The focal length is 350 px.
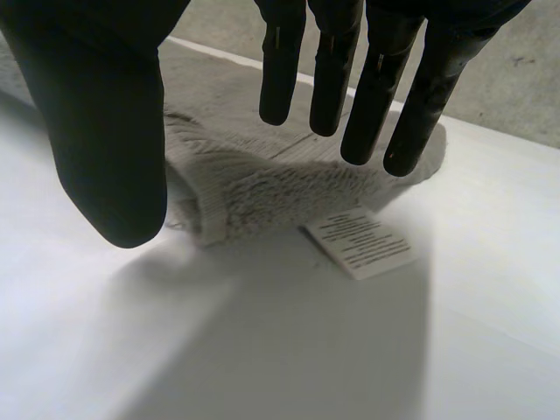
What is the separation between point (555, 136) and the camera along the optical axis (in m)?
0.539

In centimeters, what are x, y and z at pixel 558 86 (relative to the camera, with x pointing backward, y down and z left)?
(-51.6, -18.3, -42.6)

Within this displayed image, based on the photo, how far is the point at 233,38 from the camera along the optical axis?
703mm

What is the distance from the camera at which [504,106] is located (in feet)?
1.814

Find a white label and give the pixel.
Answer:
[359,240]

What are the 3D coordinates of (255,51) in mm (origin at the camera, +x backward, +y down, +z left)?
(-692, -314, 42)

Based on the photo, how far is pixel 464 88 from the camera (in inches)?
22.32

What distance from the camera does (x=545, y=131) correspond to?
1.778ft

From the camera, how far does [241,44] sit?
27.56 inches

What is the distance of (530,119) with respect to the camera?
54.5 centimetres

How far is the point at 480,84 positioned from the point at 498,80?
0.079ft

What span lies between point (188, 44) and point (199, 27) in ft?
0.140

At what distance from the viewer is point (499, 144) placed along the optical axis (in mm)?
492
